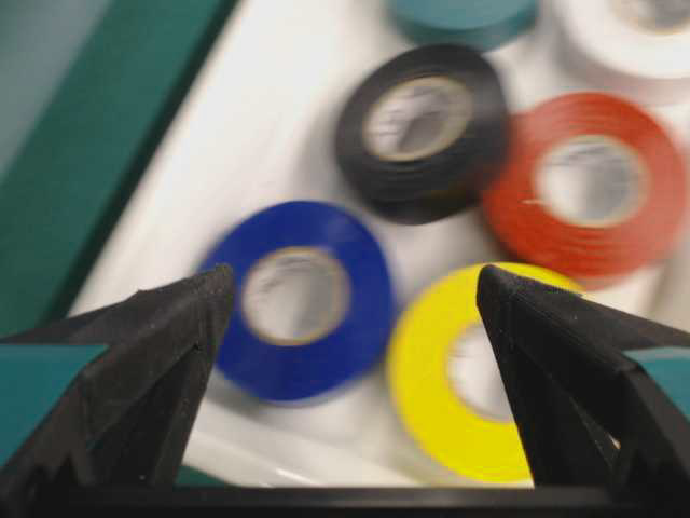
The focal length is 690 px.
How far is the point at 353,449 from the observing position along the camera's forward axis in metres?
0.240

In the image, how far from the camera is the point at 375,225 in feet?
0.875

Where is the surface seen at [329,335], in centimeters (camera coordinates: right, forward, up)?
(-0.2, 24.0, -2.8)

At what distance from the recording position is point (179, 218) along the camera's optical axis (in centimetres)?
25.7

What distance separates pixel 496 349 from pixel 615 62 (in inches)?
6.30

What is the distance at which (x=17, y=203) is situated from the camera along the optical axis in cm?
29.5

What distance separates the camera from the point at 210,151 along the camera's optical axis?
0.853 feet

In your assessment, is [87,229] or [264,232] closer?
[264,232]

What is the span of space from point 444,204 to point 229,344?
0.090 metres

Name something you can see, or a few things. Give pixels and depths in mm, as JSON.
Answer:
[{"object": "yellow roll", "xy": [474, 433], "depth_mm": 221}, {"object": "blue tape", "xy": [325, 368], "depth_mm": 236}]

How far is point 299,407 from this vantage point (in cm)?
24.6

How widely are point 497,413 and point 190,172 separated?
0.138 metres

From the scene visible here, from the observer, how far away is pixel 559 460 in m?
0.124

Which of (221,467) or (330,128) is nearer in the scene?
(221,467)

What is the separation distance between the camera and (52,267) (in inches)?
11.09

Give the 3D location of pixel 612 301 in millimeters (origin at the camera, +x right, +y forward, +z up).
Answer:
(101, 250, -17)

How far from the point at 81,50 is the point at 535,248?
0.736 ft

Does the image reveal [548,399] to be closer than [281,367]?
Yes
